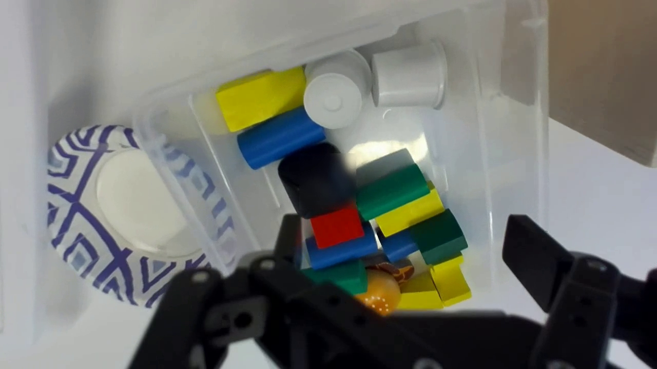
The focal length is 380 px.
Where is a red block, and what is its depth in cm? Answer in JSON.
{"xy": [336, 226], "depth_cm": 31.4}
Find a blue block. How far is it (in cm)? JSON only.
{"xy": [286, 132], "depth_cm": 26.8}
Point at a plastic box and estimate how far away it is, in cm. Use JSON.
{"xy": [475, 142], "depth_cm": 27.0}
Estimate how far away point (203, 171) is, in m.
0.25
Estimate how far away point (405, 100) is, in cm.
25.9
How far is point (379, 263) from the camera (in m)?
0.36
